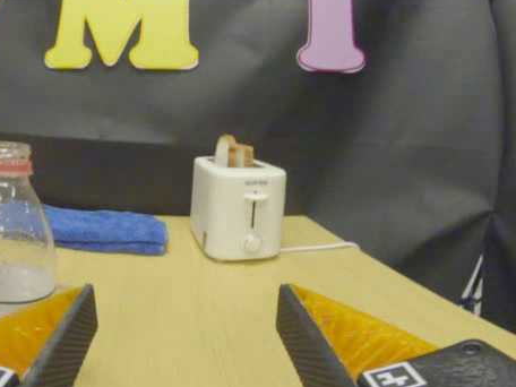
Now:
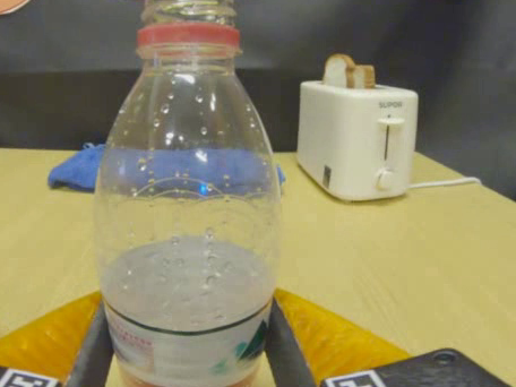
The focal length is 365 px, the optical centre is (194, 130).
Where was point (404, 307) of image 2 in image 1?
[234, 349]
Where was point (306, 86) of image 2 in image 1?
[197, 161]
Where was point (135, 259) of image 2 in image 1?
out of view
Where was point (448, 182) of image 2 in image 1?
[324, 247]
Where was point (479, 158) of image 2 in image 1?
[367, 223]
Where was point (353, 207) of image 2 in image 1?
[224, 266]
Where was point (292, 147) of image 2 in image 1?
[186, 212]
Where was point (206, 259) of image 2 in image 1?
[19, 284]
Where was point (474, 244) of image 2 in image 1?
hidden
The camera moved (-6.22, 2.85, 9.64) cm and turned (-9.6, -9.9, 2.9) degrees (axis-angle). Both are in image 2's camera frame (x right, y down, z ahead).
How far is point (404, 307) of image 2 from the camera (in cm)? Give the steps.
Same point in image 1: (234, 349)
Lens distortion: too large to triangulate
Depth by eye ≈ 21.8 cm
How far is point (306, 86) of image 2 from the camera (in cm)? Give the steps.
Same point in image 1: (197, 161)
Lens distortion: too large to triangulate
Depth by eye ≈ 57.3 cm
